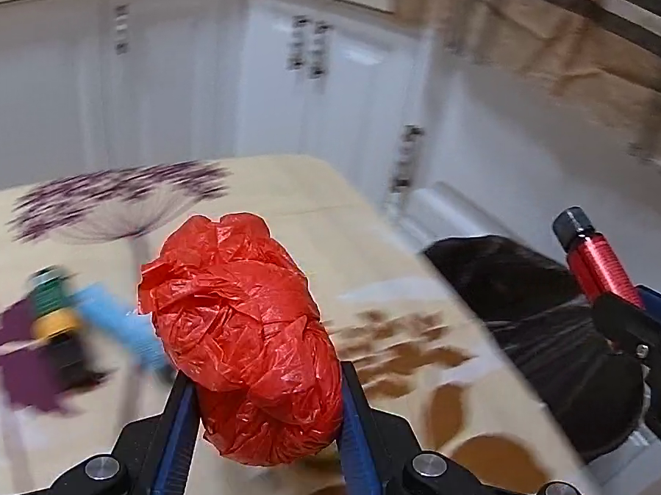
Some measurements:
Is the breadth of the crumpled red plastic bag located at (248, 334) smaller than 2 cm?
No
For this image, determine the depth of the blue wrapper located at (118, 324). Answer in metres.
Approximately 0.216 m
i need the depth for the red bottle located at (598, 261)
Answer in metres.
Approximately 0.161 m
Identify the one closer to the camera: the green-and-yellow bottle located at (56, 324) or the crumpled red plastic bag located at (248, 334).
The crumpled red plastic bag
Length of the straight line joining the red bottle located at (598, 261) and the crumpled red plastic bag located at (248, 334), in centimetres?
Approximately 16.4 cm
